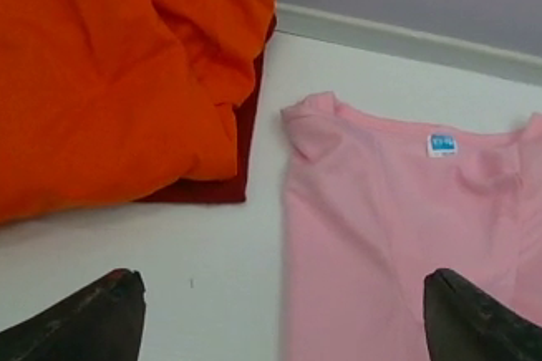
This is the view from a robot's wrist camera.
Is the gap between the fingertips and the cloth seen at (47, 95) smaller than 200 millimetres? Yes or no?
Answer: no
